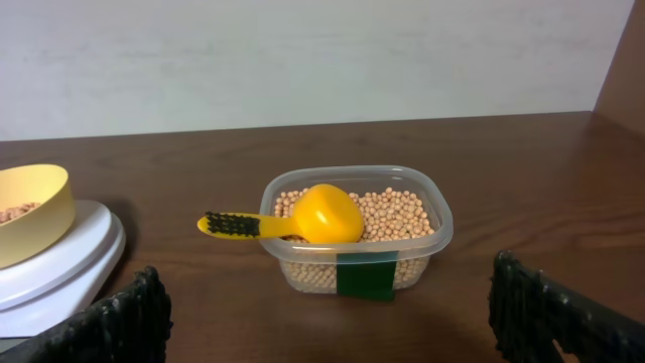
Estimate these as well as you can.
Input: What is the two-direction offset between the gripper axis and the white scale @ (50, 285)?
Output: Left by 22cm, down by 12cm
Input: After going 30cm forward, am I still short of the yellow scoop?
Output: No
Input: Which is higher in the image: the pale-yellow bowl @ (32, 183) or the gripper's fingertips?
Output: The pale-yellow bowl @ (32, 183)
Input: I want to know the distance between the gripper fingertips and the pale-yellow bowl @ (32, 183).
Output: 39cm
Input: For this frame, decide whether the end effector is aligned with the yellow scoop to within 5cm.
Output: No
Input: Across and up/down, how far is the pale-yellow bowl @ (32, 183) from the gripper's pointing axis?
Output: Left by 30cm, down by 7cm
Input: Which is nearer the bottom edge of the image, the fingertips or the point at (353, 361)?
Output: The point at (353, 361)
